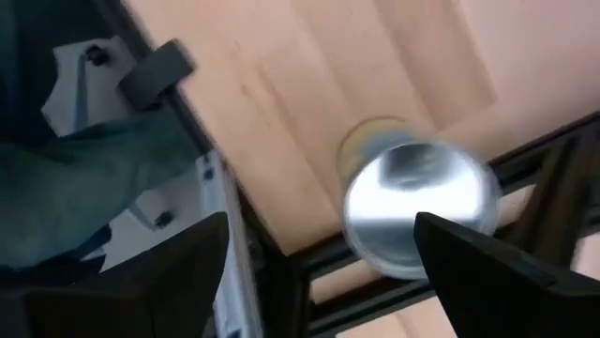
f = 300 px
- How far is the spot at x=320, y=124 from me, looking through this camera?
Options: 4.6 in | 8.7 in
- 8.7 in
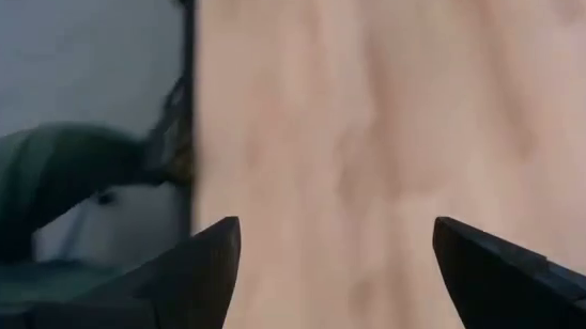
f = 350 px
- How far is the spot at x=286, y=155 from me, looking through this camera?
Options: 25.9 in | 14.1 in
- 14.1 in
